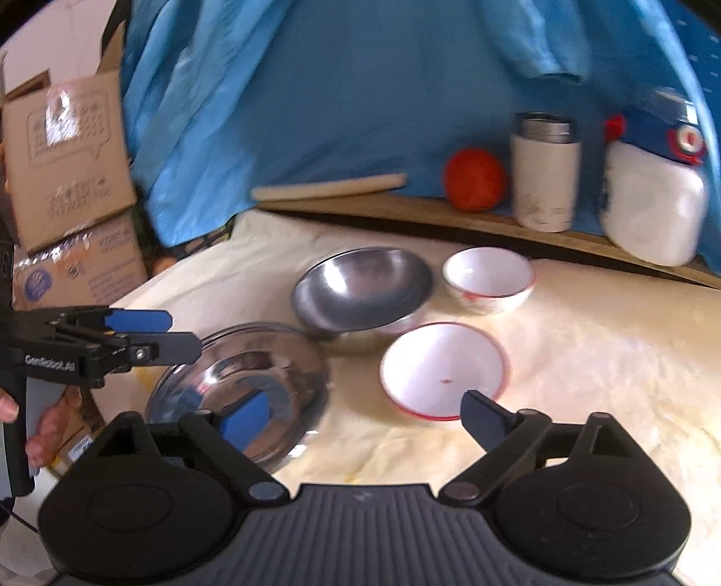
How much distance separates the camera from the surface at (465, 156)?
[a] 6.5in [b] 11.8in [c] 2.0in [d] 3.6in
[b] 11.8in
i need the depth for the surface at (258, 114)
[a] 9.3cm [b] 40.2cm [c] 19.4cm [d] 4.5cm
[b] 40.2cm
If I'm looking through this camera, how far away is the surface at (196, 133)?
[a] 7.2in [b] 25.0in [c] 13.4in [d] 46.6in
[c] 13.4in
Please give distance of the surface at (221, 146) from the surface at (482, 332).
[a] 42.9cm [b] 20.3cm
[a] 42.9cm
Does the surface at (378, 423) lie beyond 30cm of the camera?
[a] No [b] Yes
[a] No
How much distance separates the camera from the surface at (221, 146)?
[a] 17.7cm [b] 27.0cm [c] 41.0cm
[c] 41.0cm
